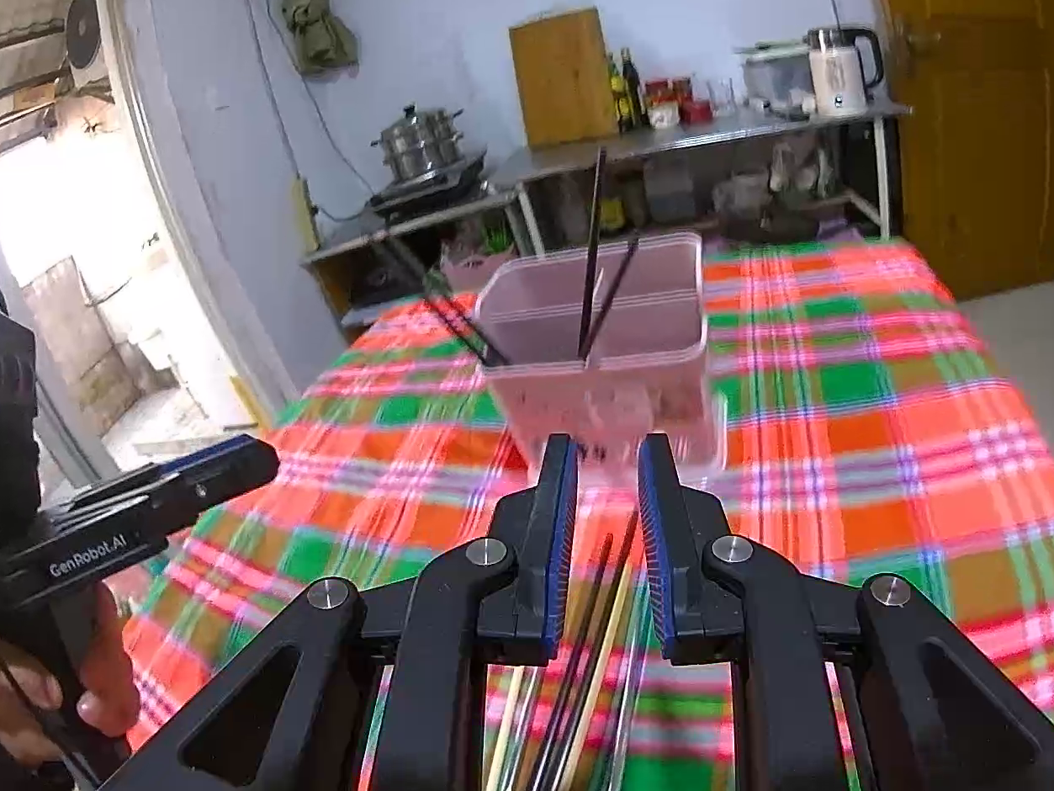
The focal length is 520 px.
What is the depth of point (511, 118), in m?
1.715
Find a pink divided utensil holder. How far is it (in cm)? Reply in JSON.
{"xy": [641, 380], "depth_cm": 30.4}
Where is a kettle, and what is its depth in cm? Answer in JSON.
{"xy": [842, 84], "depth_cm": 115.4}
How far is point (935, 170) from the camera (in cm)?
132.2
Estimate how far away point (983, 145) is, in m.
1.260
